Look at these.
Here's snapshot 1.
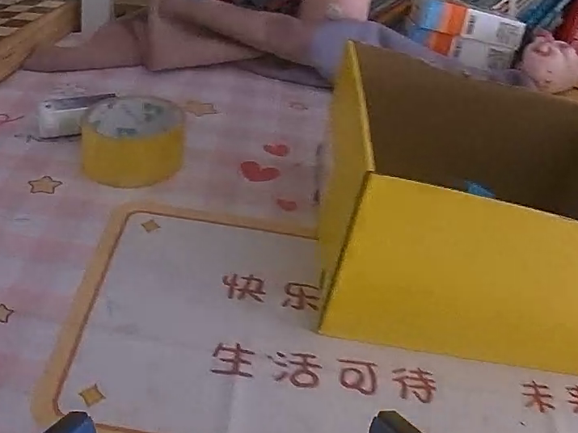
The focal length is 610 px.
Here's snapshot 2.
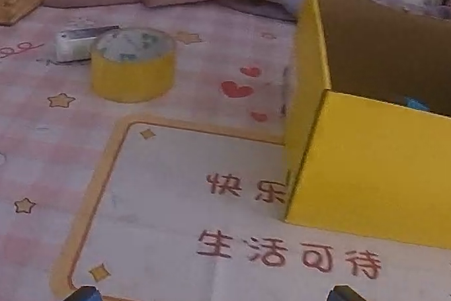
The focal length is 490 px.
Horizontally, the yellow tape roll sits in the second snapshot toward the left.
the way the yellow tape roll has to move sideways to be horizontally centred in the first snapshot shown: right.
